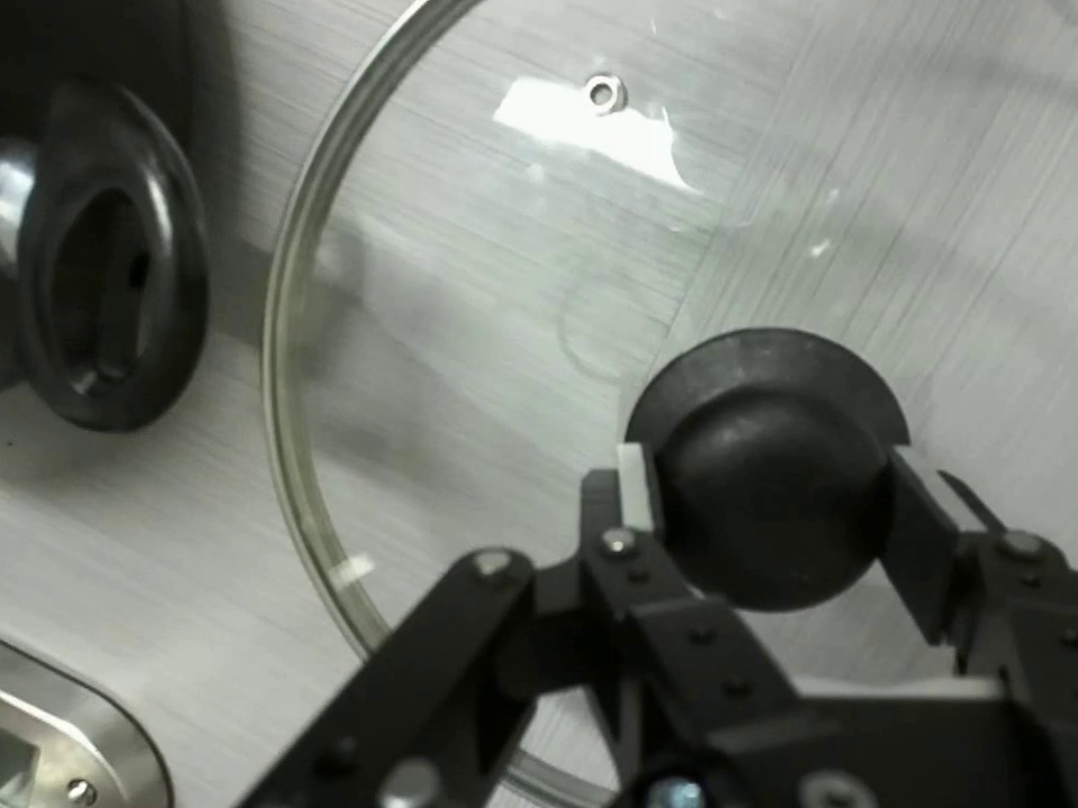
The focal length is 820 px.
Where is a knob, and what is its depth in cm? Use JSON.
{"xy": [772, 459], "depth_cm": 15.5}
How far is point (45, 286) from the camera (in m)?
0.188
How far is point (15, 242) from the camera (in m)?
0.193
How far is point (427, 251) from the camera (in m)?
0.283
